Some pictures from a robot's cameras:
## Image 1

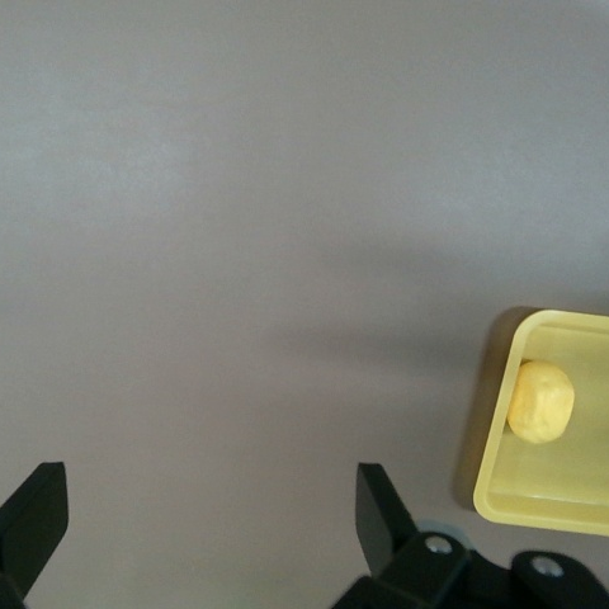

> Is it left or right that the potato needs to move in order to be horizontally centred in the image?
left
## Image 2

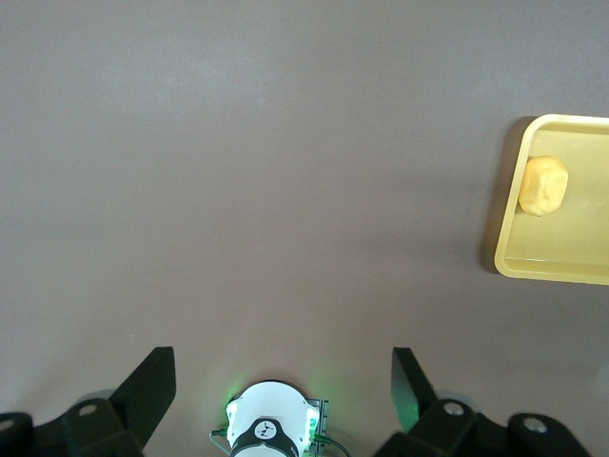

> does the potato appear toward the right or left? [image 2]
right
